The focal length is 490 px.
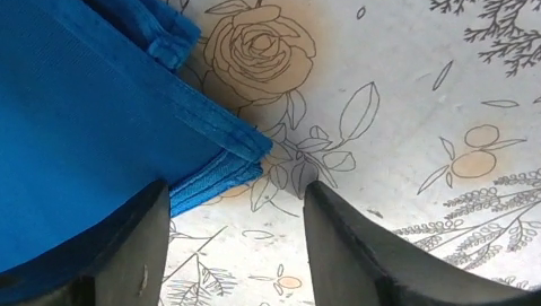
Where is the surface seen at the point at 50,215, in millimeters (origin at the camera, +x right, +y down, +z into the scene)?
(-75, 21, 162)

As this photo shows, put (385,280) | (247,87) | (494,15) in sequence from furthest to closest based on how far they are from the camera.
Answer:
(247,87), (494,15), (385,280)

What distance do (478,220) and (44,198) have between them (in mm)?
138

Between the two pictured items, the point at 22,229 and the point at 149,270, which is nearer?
the point at 149,270

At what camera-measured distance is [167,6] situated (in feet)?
0.356

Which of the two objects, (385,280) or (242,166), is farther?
(242,166)

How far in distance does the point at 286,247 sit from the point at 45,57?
0.340 feet

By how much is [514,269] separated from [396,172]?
64mm

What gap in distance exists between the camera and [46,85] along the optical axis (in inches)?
4.82

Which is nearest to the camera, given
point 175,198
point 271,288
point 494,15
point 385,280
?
point 385,280

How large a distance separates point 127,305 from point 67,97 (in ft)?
0.196

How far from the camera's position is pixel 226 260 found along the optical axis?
0.188 metres

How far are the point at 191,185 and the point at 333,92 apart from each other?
2.07 inches

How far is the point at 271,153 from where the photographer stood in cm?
14.2

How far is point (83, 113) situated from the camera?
129mm

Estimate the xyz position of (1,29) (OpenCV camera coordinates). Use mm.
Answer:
(-64, -29, 111)

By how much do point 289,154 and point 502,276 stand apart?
92 mm

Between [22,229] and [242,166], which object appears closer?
[242,166]

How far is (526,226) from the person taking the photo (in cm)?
15.4

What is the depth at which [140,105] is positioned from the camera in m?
0.126

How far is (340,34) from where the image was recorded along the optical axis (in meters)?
0.111

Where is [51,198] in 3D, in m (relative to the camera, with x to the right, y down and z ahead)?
(-0.072, 0.015, 0.156)

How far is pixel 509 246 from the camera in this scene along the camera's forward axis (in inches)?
6.38
